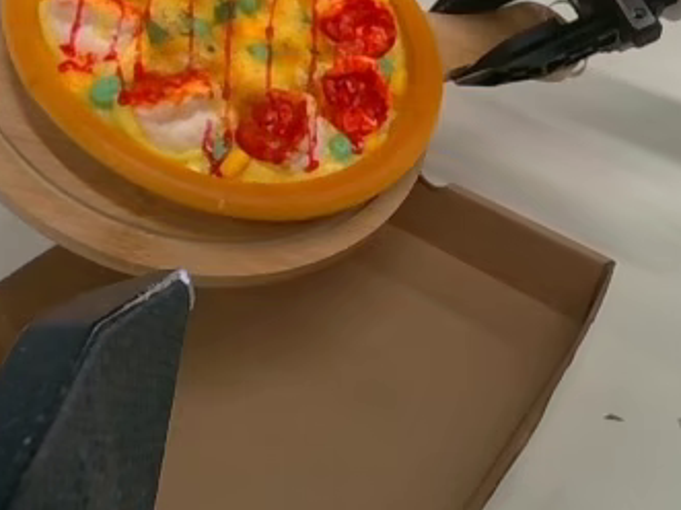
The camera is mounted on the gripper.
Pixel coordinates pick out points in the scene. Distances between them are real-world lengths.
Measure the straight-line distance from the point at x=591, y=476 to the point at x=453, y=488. 0.053 m
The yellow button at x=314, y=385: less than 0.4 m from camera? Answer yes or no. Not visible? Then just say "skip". skip
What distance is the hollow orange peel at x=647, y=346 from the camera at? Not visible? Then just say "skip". skip
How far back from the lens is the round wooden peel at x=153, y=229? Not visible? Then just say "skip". 0.268 m
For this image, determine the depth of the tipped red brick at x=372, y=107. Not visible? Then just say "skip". skip
